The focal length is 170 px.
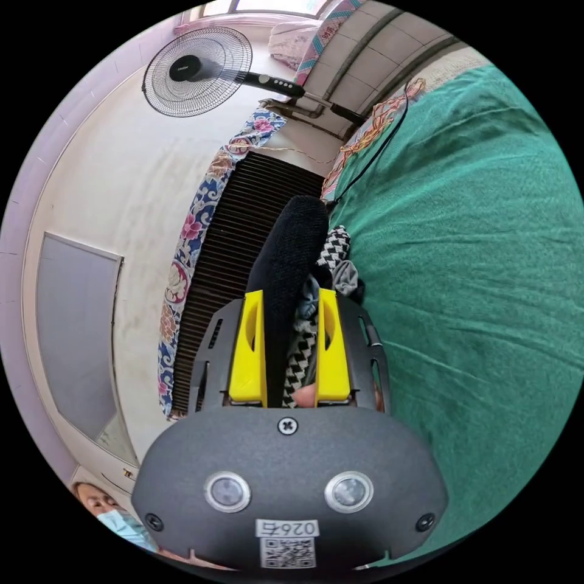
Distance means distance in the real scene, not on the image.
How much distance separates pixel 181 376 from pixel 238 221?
77.0 centimetres

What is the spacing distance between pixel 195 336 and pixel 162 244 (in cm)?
51.6

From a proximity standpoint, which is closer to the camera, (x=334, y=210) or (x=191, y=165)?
(x=334, y=210)

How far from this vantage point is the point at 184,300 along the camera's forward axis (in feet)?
2.117

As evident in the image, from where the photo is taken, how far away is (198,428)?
41 millimetres

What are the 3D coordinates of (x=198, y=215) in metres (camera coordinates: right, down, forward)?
(-0.400, -0.350, 0.615)

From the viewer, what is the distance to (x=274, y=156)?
26.06 inches

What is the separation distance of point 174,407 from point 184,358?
13.27 inches

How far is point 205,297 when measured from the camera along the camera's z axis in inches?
26.72

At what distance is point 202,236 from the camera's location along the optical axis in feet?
2.068

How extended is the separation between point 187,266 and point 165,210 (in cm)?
41.5

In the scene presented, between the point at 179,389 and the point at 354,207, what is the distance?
104.9 centimetres

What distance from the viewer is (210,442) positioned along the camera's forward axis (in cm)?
3.8

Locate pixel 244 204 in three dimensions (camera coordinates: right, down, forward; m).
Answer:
(-0.201, -0.397, 0.651)

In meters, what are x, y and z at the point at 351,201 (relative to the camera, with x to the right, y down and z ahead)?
(0.159, -0.259, 0.400)

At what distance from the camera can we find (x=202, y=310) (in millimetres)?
681

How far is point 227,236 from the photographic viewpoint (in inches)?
25.94

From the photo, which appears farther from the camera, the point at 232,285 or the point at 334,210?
the point at 232,285

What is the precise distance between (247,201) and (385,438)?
797mm

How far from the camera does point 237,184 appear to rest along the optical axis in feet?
2.064
